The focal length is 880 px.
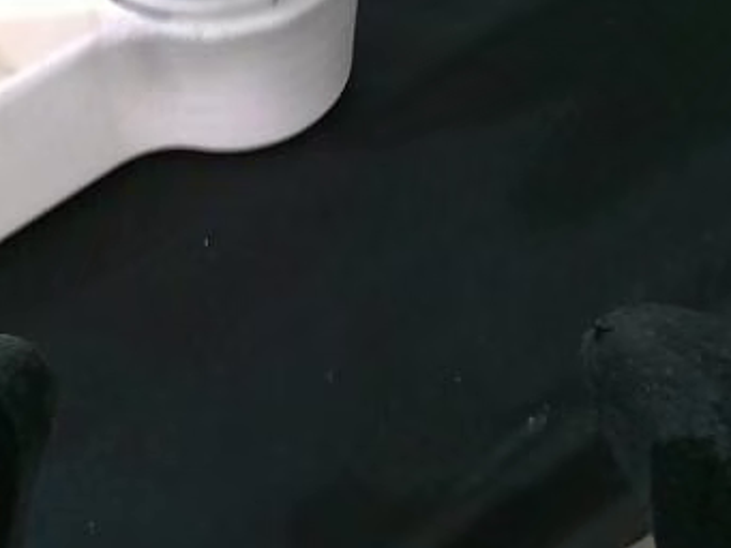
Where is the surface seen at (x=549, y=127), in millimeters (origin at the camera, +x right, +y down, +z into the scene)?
(47, -38, 233)

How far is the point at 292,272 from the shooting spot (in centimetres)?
20.9

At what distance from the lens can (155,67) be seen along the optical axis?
20.0 centimetres

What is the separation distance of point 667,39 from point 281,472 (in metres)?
0.161

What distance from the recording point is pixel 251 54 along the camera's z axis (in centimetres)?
20.3

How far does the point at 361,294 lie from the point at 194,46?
0.070 meters

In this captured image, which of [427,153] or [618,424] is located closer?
[618,424]

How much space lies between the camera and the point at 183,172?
0.221 m

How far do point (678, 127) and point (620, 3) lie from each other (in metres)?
0.046

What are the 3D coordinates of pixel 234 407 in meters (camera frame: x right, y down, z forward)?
(-0.030, 0.031, 0.194)

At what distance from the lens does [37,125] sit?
19.1 cm

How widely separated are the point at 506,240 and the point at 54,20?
12.1 centimetres

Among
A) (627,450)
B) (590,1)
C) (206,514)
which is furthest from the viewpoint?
(590,1)

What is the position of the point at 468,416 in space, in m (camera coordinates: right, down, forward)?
(0.022, 0.032, 0.198)

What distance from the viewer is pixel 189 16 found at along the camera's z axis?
193 mm

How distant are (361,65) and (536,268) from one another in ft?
0.246

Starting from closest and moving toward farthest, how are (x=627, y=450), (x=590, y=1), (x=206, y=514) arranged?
(x=627, y=450)
(x=206, y=514)
(x=590, y=1)

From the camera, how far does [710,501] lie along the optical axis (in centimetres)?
8.0

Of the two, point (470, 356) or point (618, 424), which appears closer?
point (618, 424)

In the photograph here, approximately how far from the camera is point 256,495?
186mm

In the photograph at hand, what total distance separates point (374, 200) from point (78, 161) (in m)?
0.074

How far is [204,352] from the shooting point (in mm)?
199

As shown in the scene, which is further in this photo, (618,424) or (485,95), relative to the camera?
(485,95)
